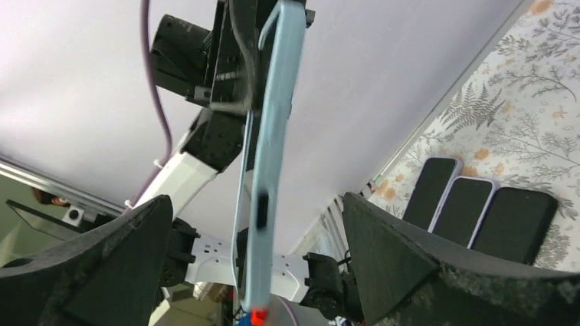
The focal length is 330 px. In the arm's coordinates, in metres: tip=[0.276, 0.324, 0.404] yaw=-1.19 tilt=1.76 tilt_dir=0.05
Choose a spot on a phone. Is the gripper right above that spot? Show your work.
Phone: pixel (522, 209)
Where the gripper would land: (259, 200)
Gap right in the image ≈ 0.018 m
Gap up in the image ≈ 0.220 m (measured parallel to the ground, though from here the point appears below the landing spot)
Image right, in the arm's axes = (cos(yaw), sin(yaw)) = (cos(-1.19), sin(-1.19)) = (0.372, -0.928)
Image up, in the arm's axes = (-sin(yaw), cos(yaw)) = (0.928, 0.372)
Move = gap right × image right + gap up × image up = 0.018 × (0.372, -0.928) + 0.220 × (0.928, 0.372) = (0.211, 0.065) m
New position = tip + move = (0.276, 0.324) + (0.211, 0.065) = (0.487, 0.389) m
Length of the move = √(0.211² + 0.065²) = 0.221 m
Lined up (within 0.02 m)? 0.221 ≥ 0.02, so no
